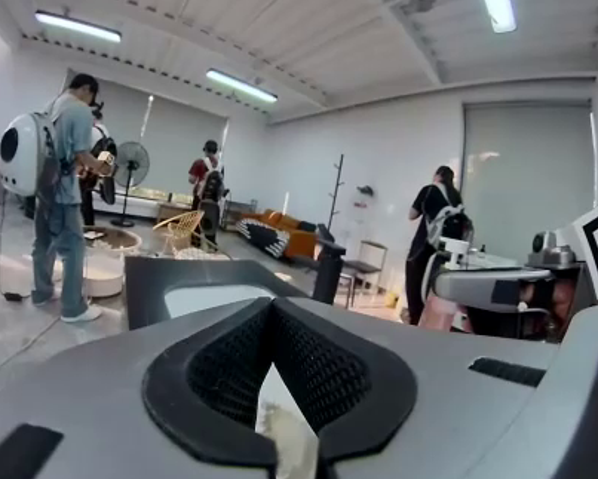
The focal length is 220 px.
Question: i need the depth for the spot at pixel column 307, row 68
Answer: It's roughly 275 centimetres from the lens.

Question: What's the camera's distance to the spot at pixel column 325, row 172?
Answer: The camera is 384 centimetres from the spot at pixel column 325, row 172.

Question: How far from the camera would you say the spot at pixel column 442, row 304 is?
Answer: 35 centimetres from the camera.

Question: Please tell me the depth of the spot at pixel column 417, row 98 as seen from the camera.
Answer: Depth: 273 centimetres.

